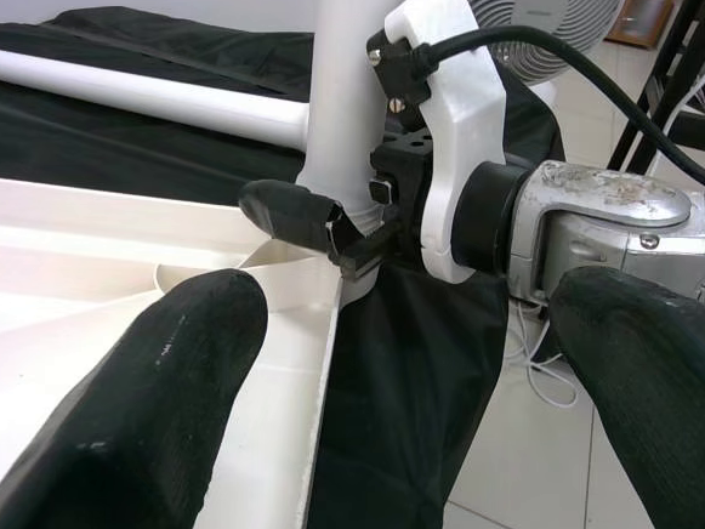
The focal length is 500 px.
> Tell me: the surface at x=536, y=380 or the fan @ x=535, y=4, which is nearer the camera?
The fan @ x=535, y=4.
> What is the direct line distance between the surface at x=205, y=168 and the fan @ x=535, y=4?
Approx. 442 mm.
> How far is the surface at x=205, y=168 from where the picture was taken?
Approx. 379 mm.
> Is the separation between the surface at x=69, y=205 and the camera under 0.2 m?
Nope.
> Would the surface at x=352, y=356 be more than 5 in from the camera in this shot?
Yep.
